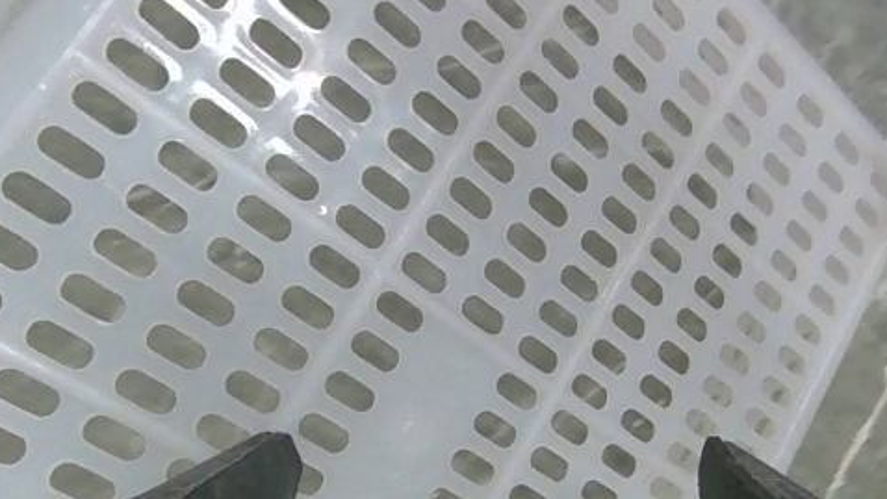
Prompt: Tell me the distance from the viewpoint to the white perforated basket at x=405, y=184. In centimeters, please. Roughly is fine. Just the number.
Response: 26

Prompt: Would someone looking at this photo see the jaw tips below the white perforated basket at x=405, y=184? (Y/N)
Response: Y

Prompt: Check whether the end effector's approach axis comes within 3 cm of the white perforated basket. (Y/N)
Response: N

